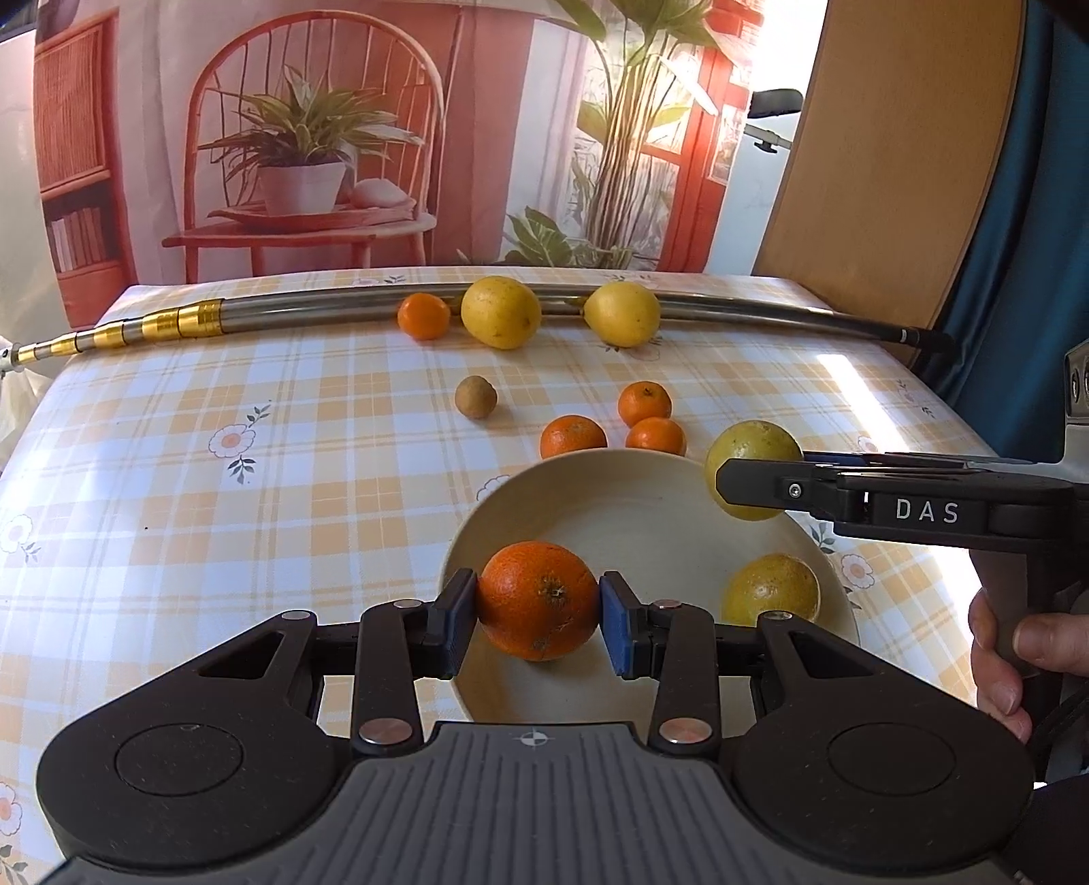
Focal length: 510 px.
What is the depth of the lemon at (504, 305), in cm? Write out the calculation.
Physical span ≈ 5.3 cm
Edge pixels: (480, 342), (520, 282)
Span in the image = √((520 − 480)² + (342 − 282)²) = 72 px
Distance = focal length × physical span / span in the image = 510 × 5.3 / 72 = 37.5 cm
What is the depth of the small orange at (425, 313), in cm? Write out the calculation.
Physical span ≈ 3.6 cm
Edge pixels: (411, 336), (437, 296)
Span in the image = √((437 − 411)² + (336 − 296)²) = 48 px
Distance = focal length × physical span / span in the image = 510 × 3.6 / 48 = 38.2 cm
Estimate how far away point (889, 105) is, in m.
0.459
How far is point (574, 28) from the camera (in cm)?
54.8
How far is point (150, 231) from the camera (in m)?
0.590
